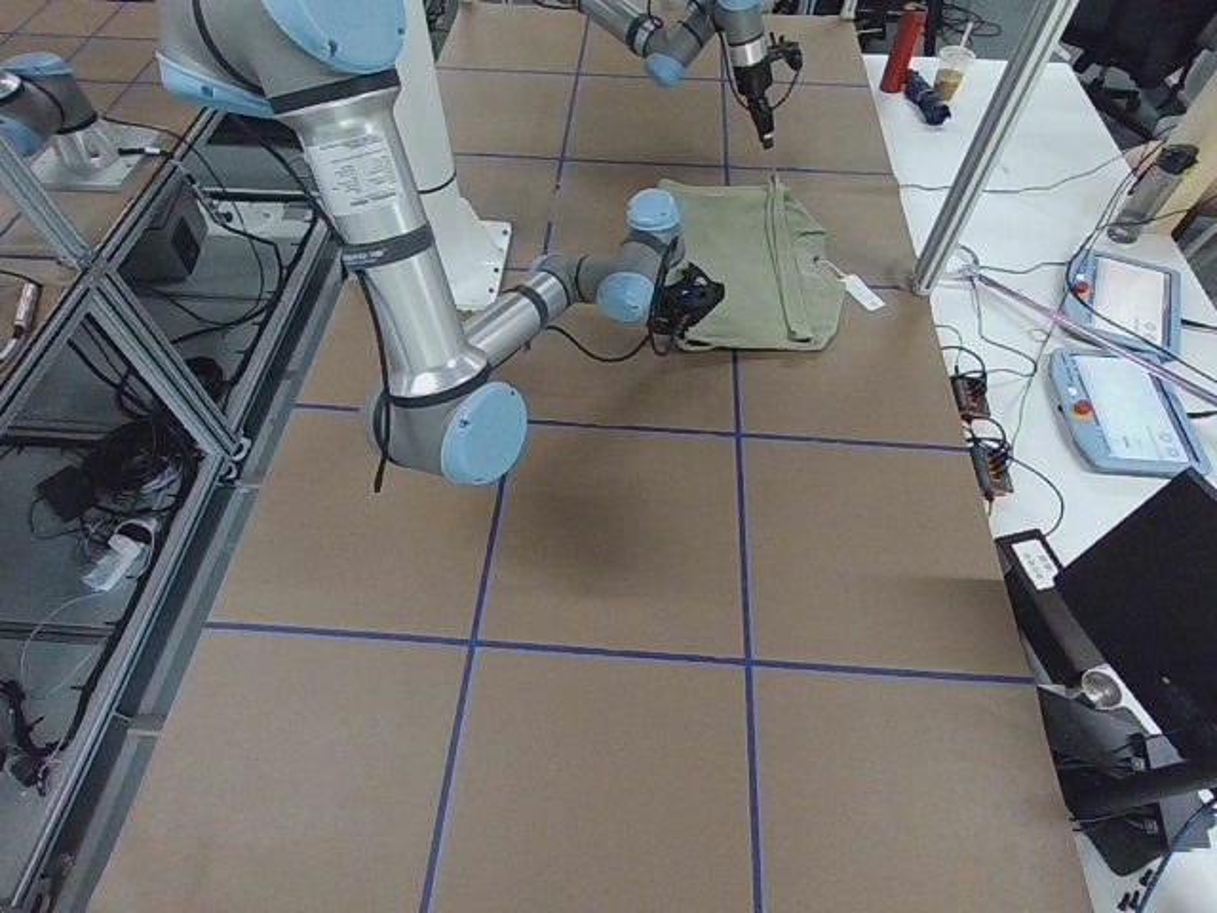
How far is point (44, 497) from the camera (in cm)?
197.1
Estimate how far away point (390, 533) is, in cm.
111.9
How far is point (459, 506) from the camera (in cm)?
115.1
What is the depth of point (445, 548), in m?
1.11
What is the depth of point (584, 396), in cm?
128.3
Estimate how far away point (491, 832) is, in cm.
88.3
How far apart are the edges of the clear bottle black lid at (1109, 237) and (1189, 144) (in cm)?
23.1
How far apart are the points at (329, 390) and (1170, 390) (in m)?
1.62
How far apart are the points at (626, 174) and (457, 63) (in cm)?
68.8
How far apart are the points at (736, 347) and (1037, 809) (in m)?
0.85
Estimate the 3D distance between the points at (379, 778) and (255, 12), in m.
0.86
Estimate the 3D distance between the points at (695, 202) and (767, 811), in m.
1.22
